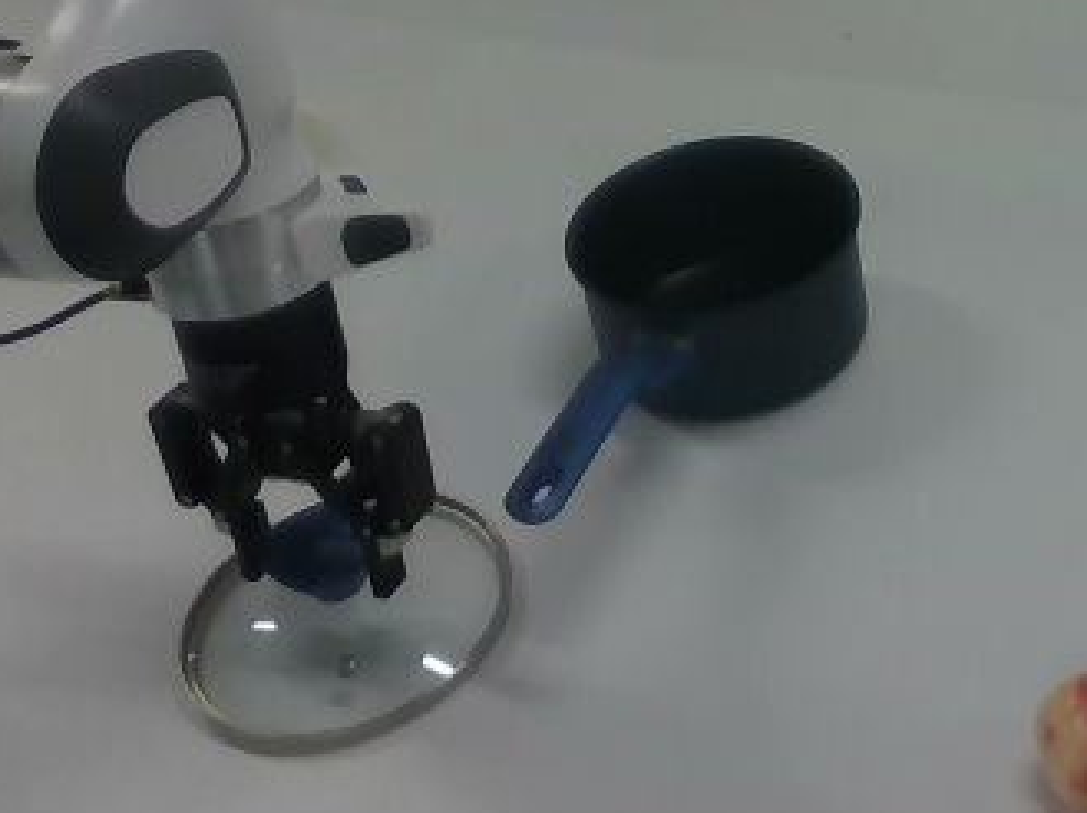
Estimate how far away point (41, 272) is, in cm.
80.6
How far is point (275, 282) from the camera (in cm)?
90.8
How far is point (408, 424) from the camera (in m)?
0.96
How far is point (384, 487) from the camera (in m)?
0.95
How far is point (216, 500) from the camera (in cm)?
100.3
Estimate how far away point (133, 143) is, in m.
0.80
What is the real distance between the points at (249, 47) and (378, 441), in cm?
19.7
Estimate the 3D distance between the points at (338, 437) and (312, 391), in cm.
2.9
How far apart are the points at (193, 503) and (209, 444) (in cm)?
3.1
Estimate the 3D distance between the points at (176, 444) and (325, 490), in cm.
8.8
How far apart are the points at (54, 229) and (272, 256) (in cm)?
13.2
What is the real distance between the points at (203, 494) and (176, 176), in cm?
25.5
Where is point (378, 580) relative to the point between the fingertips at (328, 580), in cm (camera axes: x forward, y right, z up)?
-3.0, 3.1, 0.6
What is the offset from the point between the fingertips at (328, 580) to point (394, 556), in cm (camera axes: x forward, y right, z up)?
-3.3, 4.0, 1.8
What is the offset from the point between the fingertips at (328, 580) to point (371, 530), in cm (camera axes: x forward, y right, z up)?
-4.6, 3.1, 3.3
